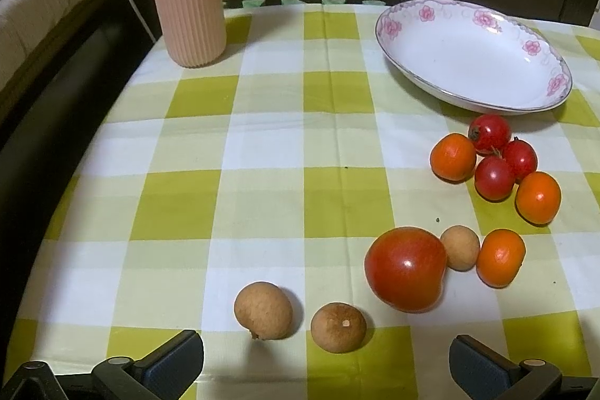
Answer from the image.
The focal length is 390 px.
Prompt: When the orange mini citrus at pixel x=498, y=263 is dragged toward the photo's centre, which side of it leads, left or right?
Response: left

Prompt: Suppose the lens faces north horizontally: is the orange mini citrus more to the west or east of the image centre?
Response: east

